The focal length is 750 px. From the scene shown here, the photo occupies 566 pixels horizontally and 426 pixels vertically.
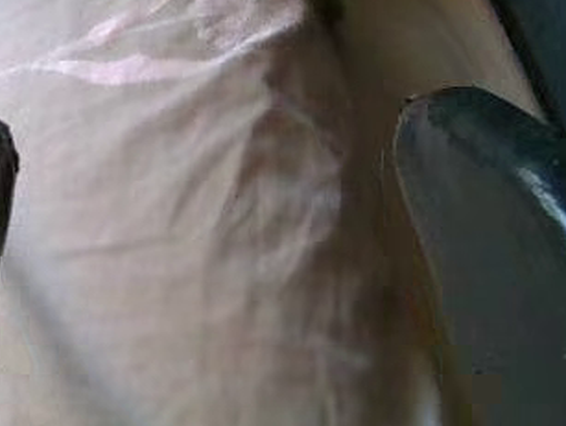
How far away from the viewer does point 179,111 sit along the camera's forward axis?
30.1 cm

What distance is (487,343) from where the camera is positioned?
0.283ft

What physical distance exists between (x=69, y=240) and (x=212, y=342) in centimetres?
7.2

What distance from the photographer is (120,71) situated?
0.323 meters

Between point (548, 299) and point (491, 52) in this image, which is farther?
point (491, 52)

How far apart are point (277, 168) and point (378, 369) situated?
0.084m

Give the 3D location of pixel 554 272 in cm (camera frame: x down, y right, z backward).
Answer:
(0.5, 2.4, -7.0)

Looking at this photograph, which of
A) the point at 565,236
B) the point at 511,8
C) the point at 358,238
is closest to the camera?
the point at 565,236

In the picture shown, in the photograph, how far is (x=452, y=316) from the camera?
97mm

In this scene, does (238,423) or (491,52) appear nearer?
(238,423)

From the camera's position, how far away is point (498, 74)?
48.0 cm

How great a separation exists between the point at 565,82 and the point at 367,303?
22.0 centimetres

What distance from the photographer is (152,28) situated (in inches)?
13.23

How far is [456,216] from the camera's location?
0.299 ft

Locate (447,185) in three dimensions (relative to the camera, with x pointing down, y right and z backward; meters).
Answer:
(-0.004, 0.020, -0.093)

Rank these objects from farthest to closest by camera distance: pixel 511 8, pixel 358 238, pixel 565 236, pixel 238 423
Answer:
pixel 511 8 > pixel 358 238 > pixel 238 423 > pixel 565 236

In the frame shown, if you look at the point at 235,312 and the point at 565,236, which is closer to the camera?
the point at 565,236

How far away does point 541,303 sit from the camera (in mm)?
72

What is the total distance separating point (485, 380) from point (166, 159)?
21.5cm

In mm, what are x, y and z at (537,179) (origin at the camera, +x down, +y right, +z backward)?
(-3, 24, -72)

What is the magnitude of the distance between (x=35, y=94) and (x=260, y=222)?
131 mm

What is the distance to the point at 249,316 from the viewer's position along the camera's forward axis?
244 millimetres

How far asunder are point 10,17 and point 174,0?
9.0 centimetres
